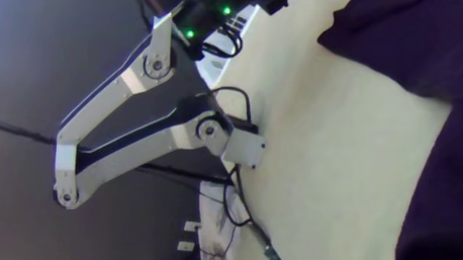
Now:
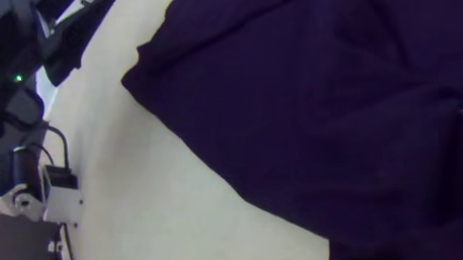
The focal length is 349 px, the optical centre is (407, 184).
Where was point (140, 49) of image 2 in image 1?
[335, 13]
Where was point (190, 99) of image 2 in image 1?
[396, 45]
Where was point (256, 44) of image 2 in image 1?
[454, 2]
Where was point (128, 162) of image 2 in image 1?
[326, 101]
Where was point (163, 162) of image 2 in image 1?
[367, 96]
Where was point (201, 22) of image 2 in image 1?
out of view
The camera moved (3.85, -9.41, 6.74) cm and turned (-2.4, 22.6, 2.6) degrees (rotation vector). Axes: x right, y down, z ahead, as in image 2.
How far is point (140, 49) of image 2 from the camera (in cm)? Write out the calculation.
In image 1: (335, 13)
Lens distortion: too large to triangulate
Depth by eye ~ 29.7 cm
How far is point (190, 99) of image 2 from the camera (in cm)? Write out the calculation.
In image 1: (396, 45)
Lens distortion: too large to triangulate
Depth by eye ~ 27.4 cm
